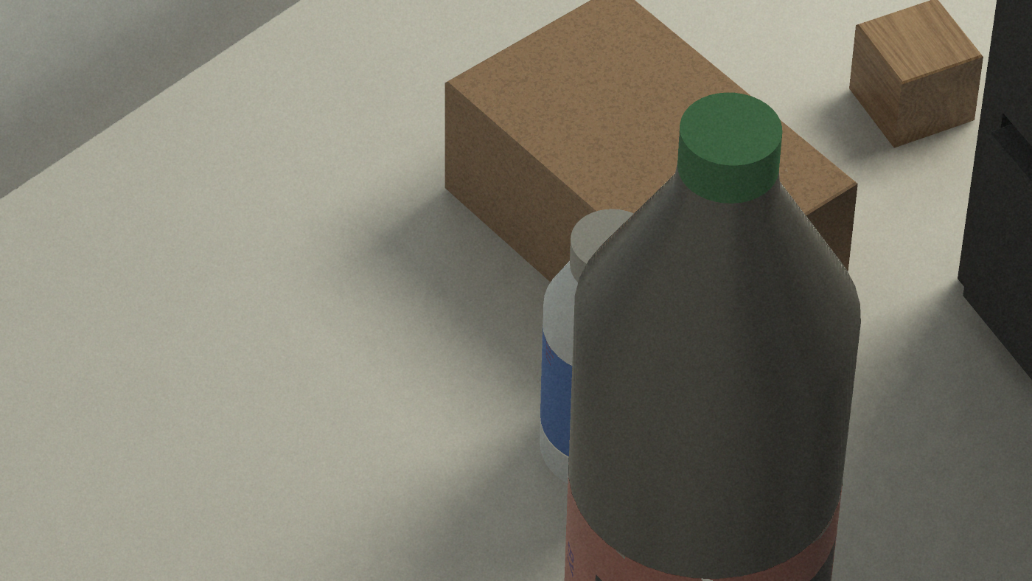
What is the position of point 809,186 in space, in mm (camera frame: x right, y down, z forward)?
(110, -39, 1488)

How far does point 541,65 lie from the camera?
1530mm

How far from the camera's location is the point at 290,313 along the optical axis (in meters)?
1.522

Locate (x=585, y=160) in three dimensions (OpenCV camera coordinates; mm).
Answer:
(26, -49, 1495)

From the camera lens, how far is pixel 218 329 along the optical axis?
1516mm

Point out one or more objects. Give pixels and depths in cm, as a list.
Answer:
- cube (915, 72): 156.2 cm

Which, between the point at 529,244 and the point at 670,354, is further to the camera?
the point at 529,244

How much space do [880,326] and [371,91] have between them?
0.772 ft

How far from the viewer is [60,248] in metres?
1.543

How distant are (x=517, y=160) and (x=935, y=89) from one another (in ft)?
0.592

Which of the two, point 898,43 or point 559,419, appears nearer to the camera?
point 559,419

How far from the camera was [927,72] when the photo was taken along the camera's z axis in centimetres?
156.2

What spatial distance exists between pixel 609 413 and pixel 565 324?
206mm

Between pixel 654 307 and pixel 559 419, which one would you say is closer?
pixel 654 307

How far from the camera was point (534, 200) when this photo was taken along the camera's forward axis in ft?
4.959

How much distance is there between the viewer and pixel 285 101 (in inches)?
62.97

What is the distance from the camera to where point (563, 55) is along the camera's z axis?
1533 mm

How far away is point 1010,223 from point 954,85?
132 mm
